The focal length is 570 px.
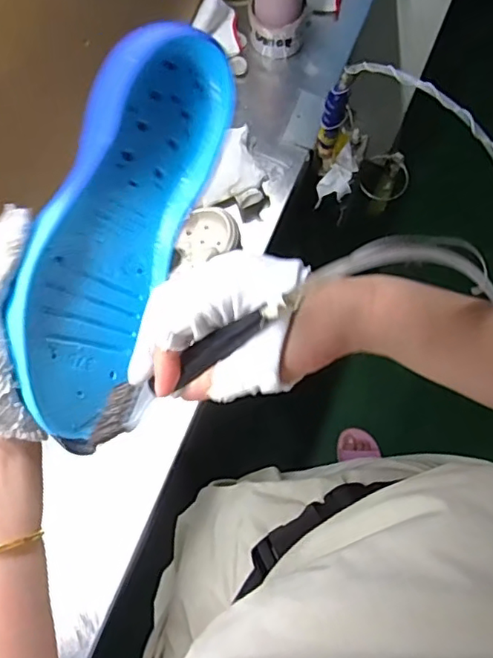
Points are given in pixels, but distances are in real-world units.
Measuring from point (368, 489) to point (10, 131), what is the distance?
41.7cm

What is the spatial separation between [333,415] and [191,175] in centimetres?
107.9

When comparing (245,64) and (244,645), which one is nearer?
(244,645)

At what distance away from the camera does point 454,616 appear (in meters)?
0.231

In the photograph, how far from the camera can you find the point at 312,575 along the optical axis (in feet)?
0.928

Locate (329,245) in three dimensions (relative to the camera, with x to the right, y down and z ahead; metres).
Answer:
(0.196, -0.198, 1.318)

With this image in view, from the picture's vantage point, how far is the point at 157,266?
0.366 metres

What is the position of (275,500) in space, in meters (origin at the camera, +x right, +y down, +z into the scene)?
(0.022, 0.125, 0.426)

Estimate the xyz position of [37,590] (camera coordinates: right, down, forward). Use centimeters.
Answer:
(-11.9, 14.9, 33.9)

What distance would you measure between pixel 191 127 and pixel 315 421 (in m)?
1.069

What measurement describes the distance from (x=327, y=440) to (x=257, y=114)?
82.6 cm

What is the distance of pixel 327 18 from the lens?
2.756ft

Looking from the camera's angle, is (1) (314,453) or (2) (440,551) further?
(1) (314,453)

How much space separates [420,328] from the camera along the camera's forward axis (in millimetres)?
308

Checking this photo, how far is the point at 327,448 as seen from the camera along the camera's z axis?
54.10 inches

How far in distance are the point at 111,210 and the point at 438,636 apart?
27.8 centimetres

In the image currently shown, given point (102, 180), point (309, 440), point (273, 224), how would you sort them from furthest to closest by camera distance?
point (309, 440) > point (273, 224) > point (102, 180)

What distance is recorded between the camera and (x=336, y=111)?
0.678 metres

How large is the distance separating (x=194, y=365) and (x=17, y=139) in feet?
1.031

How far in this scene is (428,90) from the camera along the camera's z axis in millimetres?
517

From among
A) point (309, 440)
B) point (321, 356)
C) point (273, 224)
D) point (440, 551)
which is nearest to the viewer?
point (440, 551)

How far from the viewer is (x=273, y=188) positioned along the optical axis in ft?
2.538

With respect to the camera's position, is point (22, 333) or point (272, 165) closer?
point (22, 333)
